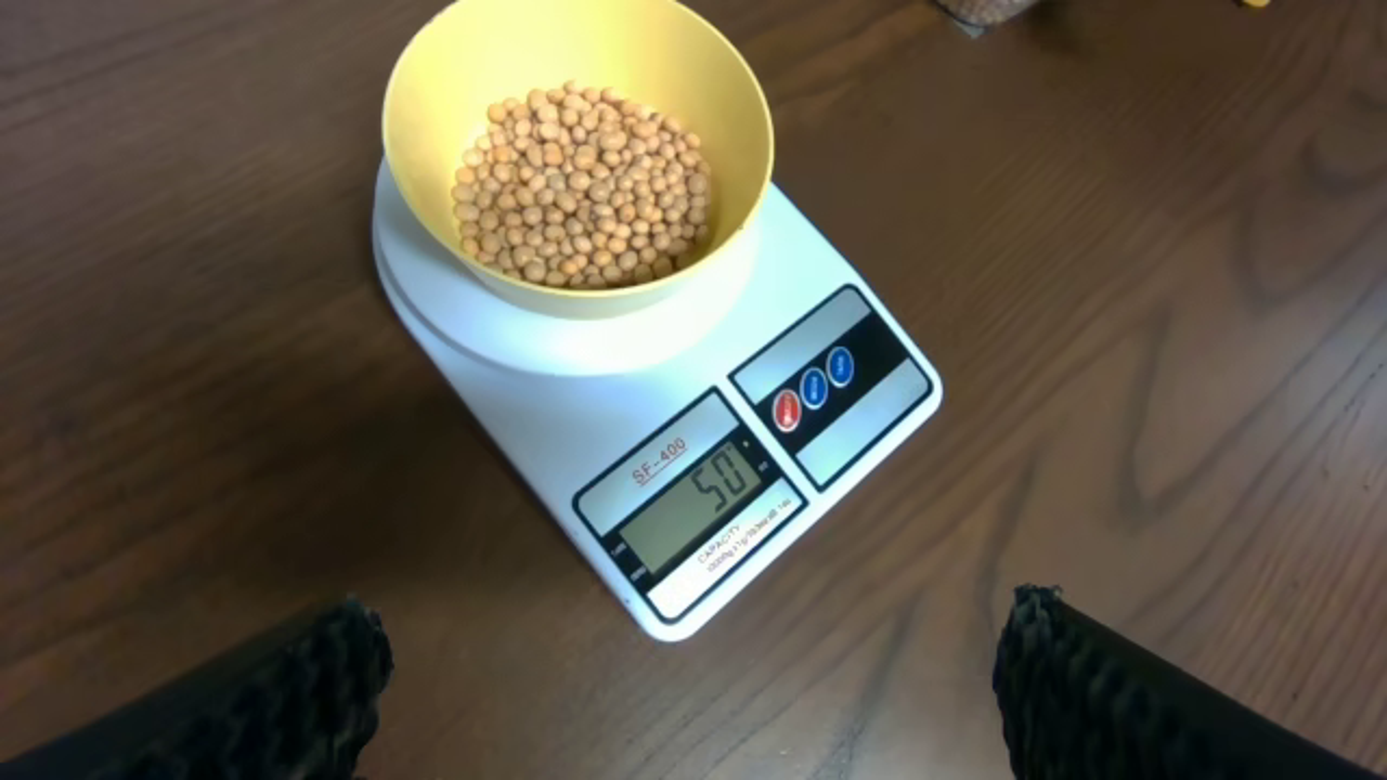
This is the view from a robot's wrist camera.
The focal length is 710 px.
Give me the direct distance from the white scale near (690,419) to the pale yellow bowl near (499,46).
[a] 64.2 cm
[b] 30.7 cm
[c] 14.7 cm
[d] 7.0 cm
[c]
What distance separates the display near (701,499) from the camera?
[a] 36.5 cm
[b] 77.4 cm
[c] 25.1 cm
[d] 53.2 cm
[c]
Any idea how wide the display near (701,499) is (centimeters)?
1.9 cm.
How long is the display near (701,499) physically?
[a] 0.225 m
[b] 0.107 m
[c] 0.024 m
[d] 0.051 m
[d]
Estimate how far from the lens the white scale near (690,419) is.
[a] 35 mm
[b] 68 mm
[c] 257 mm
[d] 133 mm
[c]
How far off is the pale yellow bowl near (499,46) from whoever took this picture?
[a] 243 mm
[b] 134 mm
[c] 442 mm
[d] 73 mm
[a]
